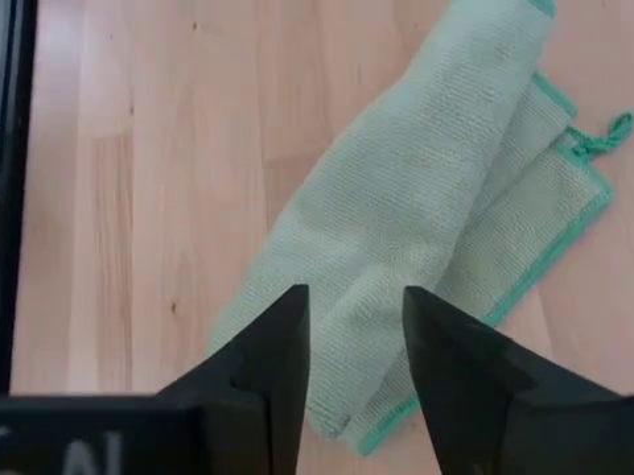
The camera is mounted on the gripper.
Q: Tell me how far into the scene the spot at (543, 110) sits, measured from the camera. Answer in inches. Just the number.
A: 8.5
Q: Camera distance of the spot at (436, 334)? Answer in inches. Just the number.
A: 3.3
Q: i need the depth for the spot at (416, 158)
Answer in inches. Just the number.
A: 7.6
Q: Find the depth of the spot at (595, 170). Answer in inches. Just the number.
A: 8.3
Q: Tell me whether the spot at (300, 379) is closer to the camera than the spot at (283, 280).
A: Yep
